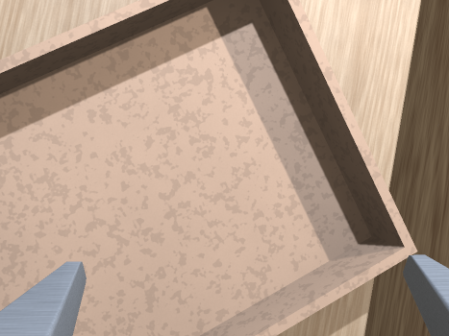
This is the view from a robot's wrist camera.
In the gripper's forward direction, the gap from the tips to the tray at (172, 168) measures 8 cm.
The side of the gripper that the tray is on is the left.
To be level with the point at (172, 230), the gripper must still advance 6 cm.
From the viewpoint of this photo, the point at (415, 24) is 22 cm away.
